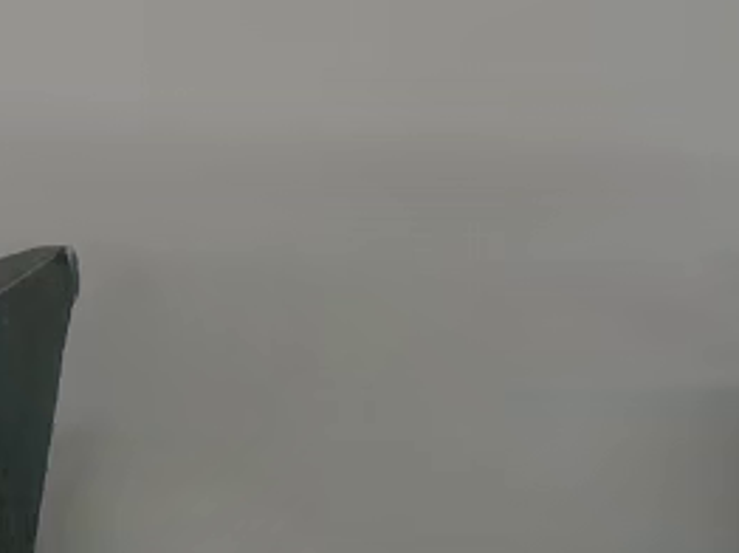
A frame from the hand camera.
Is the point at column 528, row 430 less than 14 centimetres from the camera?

Yep.

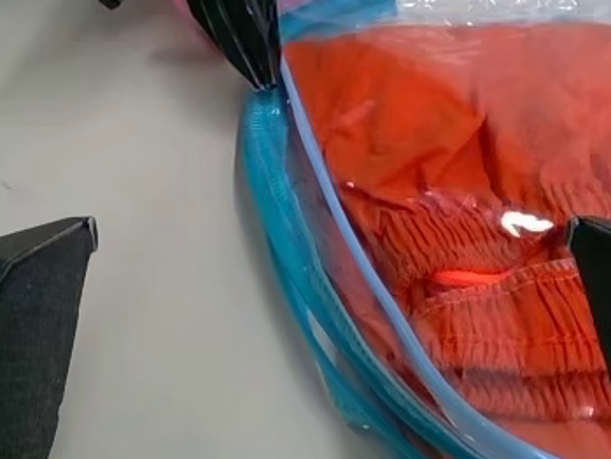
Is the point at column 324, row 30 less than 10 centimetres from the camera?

Nope.

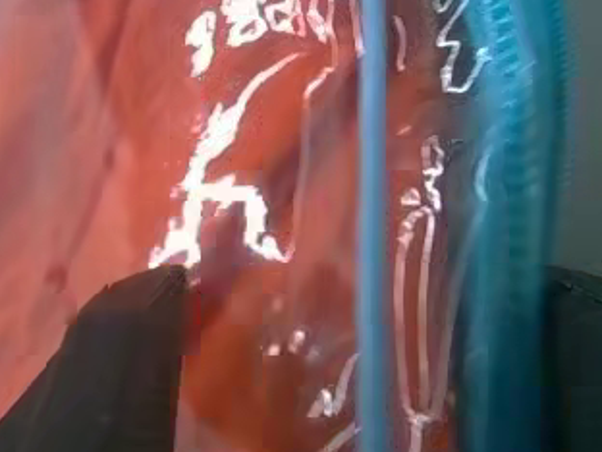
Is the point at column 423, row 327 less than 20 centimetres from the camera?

Yep.

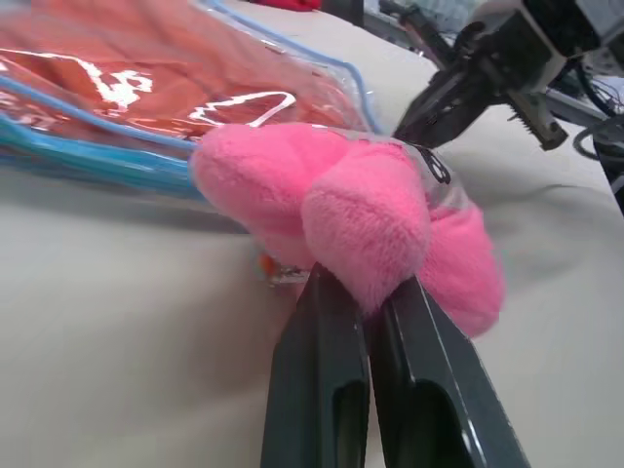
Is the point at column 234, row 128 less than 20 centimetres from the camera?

Yep.

